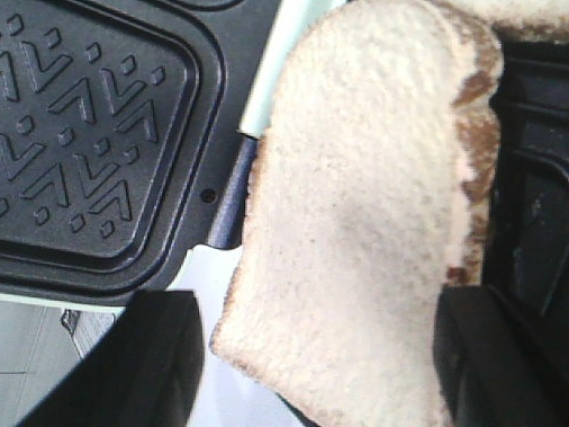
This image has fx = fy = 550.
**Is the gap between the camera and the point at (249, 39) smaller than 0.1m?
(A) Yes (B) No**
(B)

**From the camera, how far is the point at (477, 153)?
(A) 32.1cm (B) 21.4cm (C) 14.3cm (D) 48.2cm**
(C)

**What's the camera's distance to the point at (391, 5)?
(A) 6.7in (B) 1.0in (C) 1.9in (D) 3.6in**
(A)

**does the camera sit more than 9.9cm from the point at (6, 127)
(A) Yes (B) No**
(A)

